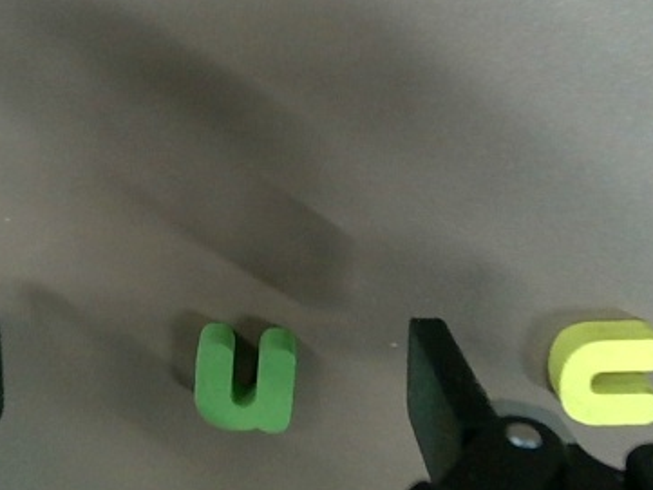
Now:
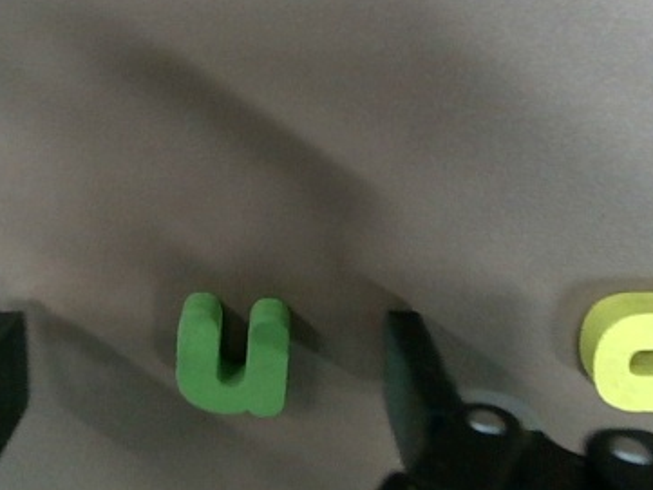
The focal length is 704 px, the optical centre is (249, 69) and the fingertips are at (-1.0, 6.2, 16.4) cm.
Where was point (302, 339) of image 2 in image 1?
[305, 361]
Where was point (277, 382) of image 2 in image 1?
[284, 403]
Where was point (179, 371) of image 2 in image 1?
[197, 391]
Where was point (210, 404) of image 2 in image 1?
[225, 421]
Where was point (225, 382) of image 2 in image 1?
[237, 402]
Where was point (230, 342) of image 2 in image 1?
[242, 367]
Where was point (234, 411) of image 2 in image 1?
[245, 428]
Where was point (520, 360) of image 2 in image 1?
[496, 379]
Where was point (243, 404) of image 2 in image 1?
[253, 422]
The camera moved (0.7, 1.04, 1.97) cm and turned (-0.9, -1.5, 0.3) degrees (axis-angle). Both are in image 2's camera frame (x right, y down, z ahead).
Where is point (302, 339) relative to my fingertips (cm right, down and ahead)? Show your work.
In image 1: (305, 361)
Lens distortion: small
Corrected for the turn = (305, 361) rotated by (0.9, 1.5, -0.3) degrees = (325, 348)
Disparity in x = 325 - 302 = 23 px
Pixels from centre = 325 - 249 = 76 px
Depth = (focal length * move right - pixels from centre * move ahead) / disparity = (704 * 0.7 - 76 * 1.97) / 23 = (492.8 - 149.72) / 23 = 343.08 / 23 = 14.9 cm
Right of the camera = (x - centre x) * depth / focal length = (302 - 249) * 14.9 / 704 = 1.1 cm
Down from the camera = (y - centre y) * depth / focal length = (339 - 69) * 14.9 / 704 = 5.7 cm
Offset = (right, down, depth) - fingertips = (1.1, 5.7, 14.9) - (-1.0, 6.2, 16.4) = (2.1, -0.5, -1.5) cm
If I closed now, would that point be between the fingertips? maybe
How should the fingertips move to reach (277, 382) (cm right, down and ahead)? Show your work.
In image 1: (284, 403)
Lens distortion: small
Corrected for the turn = (284, 403) rotated by (0.9, 1.5, -0.3) degrees = (304, 390)
Disparity in x = 304 - 277 = 27 px
Pixels from centre = 304 - 249 = 55 px
Depth = (focal length * move right - pixels from centre * move ahead) / disparity = (704 * 0.7 - 55 * 1.97) / 27 = (492.8 - 108.35) / 27 = 384.45 / 27 = 14.2 cm
Right of the camera = (x - centre x) * depth / focal length = (277 - 249) * 14.2 / 704 = 0.6 cm
Down from the camera = (y - centre y) * depth / focal length = (382 - 69) * 14.2 / 704 = 6.3 cm
Offset = (right, down, depth) - fingertips = (0.6, 6.3, 14.2) - (-1.0, 6.2, 16.4) = (1.6, 0.1, -2.2) cm
If I closed now, would that point be between the fingertips? yes
